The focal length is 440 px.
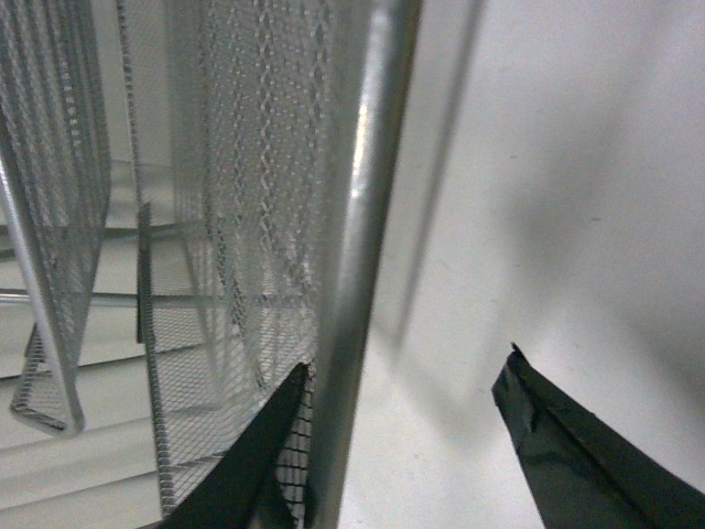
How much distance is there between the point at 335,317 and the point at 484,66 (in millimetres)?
138

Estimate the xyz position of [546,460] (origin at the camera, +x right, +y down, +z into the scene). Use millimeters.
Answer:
(37, 36, 82)

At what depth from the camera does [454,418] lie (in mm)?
204

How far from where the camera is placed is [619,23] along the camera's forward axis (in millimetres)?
119

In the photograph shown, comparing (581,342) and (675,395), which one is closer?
(675,395)

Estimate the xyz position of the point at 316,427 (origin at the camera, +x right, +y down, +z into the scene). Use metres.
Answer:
(-0.007, 0.030, 0.084)

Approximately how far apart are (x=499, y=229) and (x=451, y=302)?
0.152ft

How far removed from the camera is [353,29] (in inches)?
2.45

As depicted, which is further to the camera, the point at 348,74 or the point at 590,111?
the point at 590,111

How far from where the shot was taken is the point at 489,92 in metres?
0.168

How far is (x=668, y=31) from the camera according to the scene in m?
0.108

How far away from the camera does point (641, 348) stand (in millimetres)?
119

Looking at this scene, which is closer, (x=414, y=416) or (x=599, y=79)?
(x=599, y=79)

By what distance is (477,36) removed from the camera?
17.2 cm

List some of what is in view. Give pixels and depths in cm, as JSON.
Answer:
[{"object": "frame rod", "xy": [355, 222], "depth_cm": 7.2}]

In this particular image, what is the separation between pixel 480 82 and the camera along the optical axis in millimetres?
172

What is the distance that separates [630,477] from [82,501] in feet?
2.468
